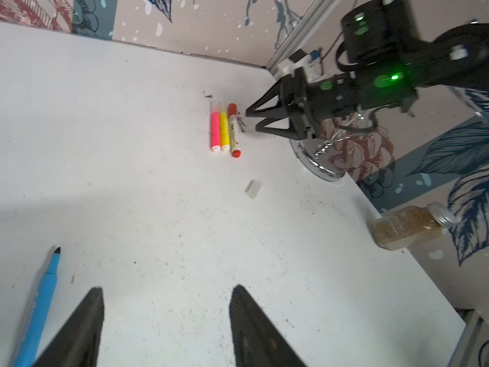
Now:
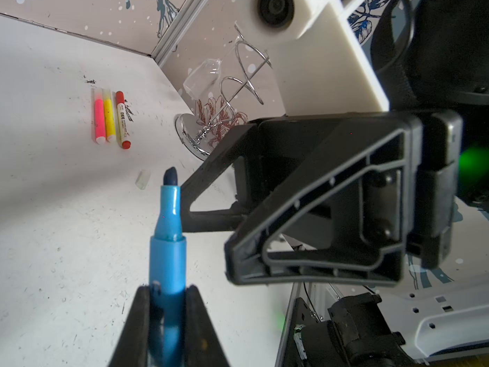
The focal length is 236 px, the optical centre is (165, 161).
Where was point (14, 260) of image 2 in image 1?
[150, 236]
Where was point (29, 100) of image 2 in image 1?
[162, 113]
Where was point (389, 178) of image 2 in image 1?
moved
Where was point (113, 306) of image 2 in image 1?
[221, 297]
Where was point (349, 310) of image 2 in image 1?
moved
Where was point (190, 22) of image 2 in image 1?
[314, 29]
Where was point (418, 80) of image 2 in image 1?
moved
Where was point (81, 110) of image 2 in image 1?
[200, 121]
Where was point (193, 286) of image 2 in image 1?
moved
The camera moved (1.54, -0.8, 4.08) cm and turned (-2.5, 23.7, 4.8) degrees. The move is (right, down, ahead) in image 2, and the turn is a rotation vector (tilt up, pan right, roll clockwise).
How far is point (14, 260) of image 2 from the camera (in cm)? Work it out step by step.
Same point in image 1: (150, 236)
Lens distortion: small, but non-square pixels can throw off triangulation
Depth: about 22.9 cm
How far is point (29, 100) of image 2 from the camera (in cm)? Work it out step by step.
Same point in image 1: (162, 113)
Lens distortion: small
Corrected for the turn = (162, 113) rotated by (2.5, -23.7, -4.8) degrees = (52, 101)
Parallax in x = 52 - 29 = 23 px
Pixels from centre = 52 - 165 = -113 px
Depth = (focal length * move right - pixels from centre * move ahead) / parallax = (236 * 1.54 - (-113) * 4.08) / 23 = (363.44 - (-461.04)) / 23 = 824.48 / 23 = 35.8 cm
